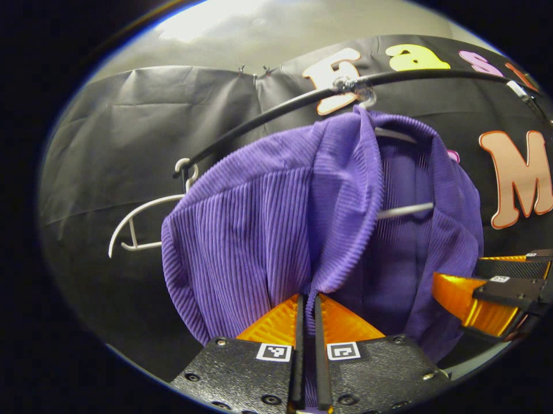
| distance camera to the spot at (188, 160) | 14.0 inches |
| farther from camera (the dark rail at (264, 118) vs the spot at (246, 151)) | The dark rail at (264, 118) |
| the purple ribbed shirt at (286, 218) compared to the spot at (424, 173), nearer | The purple ribbed shirt at (286, 218) |
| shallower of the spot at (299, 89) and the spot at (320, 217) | The spot at (320, 217) |
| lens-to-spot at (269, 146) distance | 5.1 inches |
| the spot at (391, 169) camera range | 5.9 inches |
